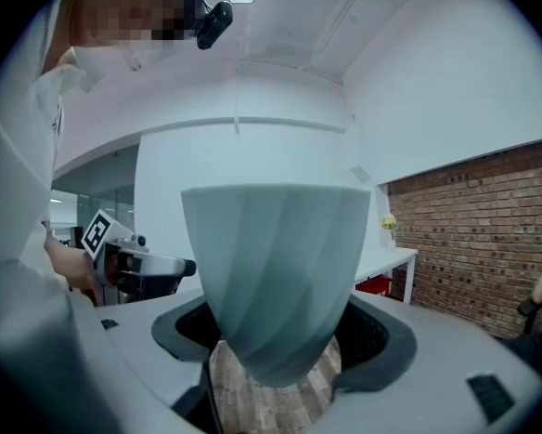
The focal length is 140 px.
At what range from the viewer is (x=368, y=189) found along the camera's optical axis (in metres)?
1.33

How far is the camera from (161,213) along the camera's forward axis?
1.07m

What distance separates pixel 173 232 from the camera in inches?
42.57

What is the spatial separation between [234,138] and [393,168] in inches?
61.09

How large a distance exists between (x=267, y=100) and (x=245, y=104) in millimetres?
241

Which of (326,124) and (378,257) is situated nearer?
(378,257)

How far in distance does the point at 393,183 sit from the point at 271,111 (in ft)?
4.86

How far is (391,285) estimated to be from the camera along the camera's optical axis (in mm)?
1205

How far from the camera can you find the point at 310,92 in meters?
1.30

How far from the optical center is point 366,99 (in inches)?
43.52

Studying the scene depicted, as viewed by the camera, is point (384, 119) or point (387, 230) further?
point (387, 230)

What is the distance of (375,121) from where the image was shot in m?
1.08

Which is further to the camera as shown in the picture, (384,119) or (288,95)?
(288,95)

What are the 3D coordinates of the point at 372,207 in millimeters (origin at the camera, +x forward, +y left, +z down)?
(1301, -1097, -99)

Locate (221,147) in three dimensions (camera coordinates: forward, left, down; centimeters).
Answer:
(118.5, 46.3, -63.8)

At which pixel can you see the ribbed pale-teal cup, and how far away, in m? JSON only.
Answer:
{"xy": [276, 256], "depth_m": 0.054}

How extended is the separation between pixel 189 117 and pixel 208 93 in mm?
359

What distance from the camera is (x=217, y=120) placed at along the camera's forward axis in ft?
3.85
